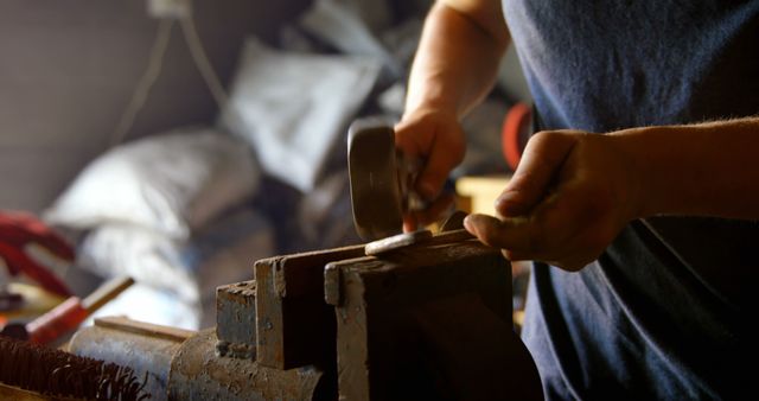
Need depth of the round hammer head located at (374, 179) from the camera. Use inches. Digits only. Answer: 38.4
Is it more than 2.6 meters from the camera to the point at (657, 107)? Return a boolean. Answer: False
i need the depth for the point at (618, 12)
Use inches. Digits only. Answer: 43.0
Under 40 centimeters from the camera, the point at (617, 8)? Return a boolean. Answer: False
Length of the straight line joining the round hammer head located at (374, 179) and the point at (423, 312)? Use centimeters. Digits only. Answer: 13.7
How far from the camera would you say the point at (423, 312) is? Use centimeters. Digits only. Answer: 88.1
